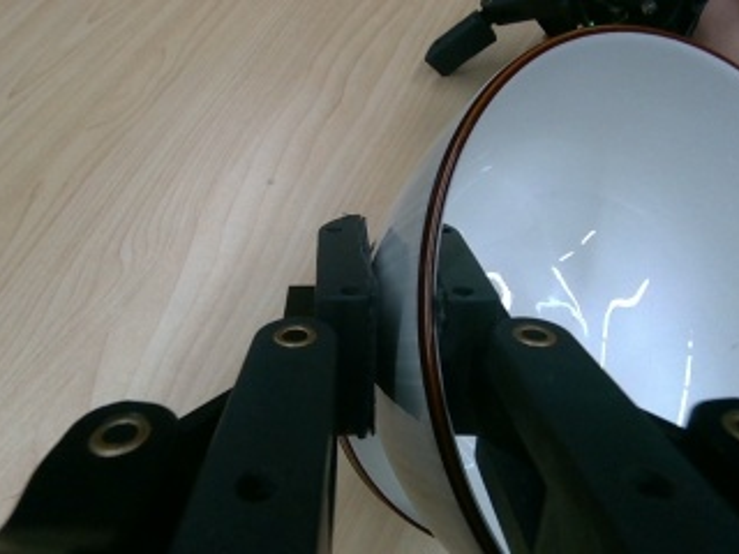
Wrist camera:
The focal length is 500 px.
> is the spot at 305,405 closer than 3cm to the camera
no
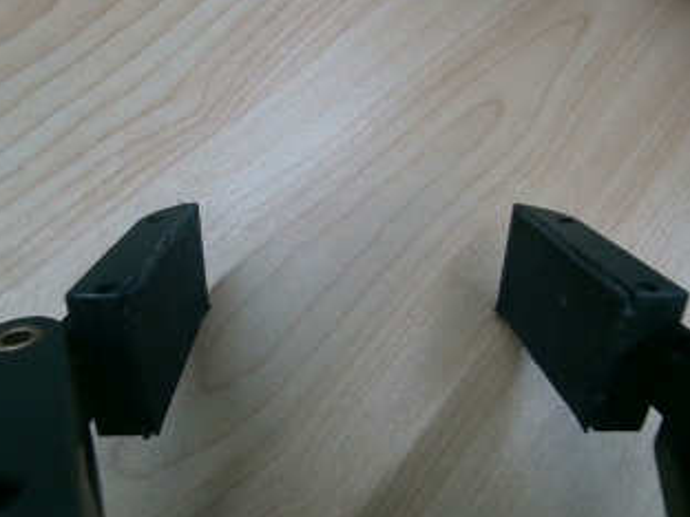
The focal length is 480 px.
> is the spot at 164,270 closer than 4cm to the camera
no
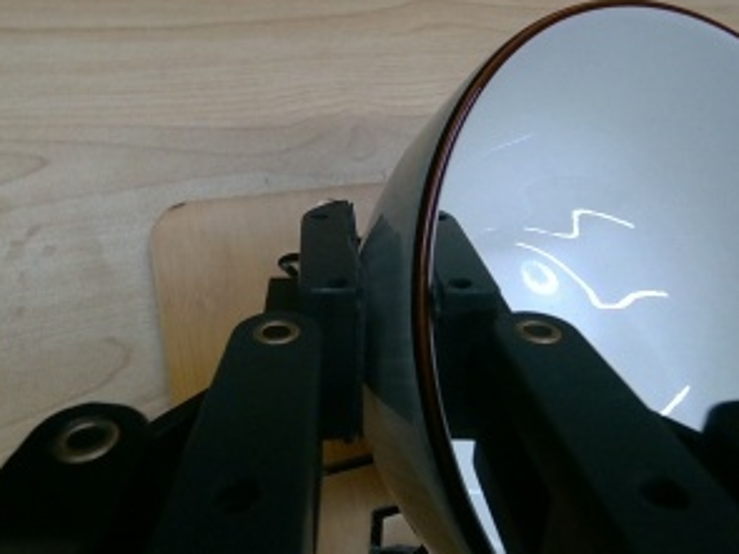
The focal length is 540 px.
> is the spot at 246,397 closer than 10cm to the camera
yes
